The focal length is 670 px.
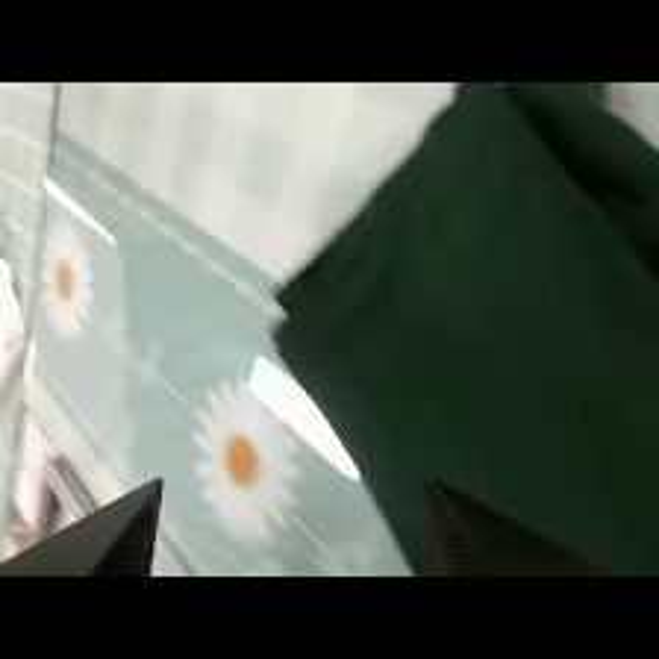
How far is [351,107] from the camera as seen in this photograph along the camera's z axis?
1.117 feet

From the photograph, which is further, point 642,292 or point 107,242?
point 107,242

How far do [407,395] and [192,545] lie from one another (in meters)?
0.28

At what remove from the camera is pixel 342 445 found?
382 millimetres

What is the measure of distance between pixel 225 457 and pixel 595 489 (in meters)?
0.27

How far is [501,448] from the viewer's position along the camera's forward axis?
1.003ft

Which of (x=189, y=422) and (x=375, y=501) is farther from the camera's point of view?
(x=189, y=422)

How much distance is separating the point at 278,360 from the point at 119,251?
0.21 metres

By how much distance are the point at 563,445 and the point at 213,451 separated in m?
0.27

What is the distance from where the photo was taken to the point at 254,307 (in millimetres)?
429

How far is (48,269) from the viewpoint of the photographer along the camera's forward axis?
67.5 centimetres

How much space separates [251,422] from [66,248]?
0.30 metres

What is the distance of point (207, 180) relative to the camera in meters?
0.45

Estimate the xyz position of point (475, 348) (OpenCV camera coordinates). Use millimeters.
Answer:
(86, -8, 306)

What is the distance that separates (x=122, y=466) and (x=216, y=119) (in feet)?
1.09

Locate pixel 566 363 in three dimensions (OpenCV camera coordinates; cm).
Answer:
(11.5, -0.1, 27.7)

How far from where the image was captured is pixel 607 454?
10.67 inches

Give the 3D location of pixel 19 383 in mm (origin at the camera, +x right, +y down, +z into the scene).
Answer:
(-315, 21, 797)

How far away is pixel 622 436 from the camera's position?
0.27m

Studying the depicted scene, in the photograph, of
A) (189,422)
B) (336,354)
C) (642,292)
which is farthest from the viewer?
(189,422)

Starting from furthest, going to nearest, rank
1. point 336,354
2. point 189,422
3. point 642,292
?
point 189,422
point 336,354
point 642,292

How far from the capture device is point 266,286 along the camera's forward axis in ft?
1.37
